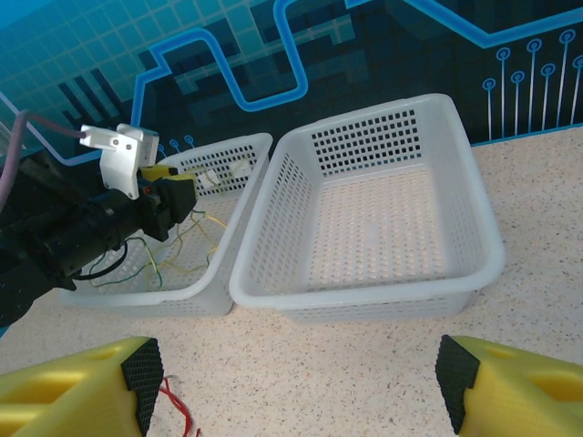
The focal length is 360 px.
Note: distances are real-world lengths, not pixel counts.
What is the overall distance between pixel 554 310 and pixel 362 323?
0.621 feet

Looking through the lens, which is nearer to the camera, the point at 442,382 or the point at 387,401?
the point at 442,382

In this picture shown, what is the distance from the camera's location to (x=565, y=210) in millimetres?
419

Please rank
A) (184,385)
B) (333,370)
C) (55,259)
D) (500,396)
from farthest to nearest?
(184,385), (333,370), (55,259), (500,396)

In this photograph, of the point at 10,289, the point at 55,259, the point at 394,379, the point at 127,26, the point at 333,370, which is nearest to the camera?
the point at 10,289

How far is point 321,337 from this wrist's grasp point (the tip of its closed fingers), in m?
0.339

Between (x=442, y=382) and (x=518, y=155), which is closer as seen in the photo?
(x=442, y=382)

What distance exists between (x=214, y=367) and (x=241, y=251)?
6.01 inches

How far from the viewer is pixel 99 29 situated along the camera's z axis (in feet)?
1.878

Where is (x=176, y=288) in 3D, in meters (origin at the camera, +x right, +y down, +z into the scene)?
(-0.185, 0.105, 0.565)

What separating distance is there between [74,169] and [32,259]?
1.906ft

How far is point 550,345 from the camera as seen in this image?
323mm

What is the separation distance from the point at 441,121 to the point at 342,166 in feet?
0.563

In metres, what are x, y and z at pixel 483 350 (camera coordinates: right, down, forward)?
(0.042, 0.029, 0.079)

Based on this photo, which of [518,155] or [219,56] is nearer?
[518,155]

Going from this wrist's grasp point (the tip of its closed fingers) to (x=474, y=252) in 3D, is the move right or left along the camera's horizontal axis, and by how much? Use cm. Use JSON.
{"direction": "right", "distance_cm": 17.0}

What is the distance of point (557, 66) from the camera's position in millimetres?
485

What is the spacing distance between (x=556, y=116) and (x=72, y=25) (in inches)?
30.54

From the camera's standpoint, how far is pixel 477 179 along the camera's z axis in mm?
359

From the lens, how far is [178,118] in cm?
66.0

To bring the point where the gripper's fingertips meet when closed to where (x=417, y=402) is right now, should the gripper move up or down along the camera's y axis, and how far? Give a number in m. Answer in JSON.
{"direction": "down", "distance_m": 0.134}

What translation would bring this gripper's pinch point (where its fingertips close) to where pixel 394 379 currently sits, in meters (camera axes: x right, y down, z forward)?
(0.100, 0.121, 0.259)

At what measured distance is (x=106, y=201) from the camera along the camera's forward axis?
37.5cm

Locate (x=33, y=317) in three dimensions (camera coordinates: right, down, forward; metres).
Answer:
(-0.488, 0.179, 0.663)

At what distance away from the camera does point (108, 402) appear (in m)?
0.070

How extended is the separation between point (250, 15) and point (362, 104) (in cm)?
21.5

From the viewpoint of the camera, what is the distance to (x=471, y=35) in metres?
0.480
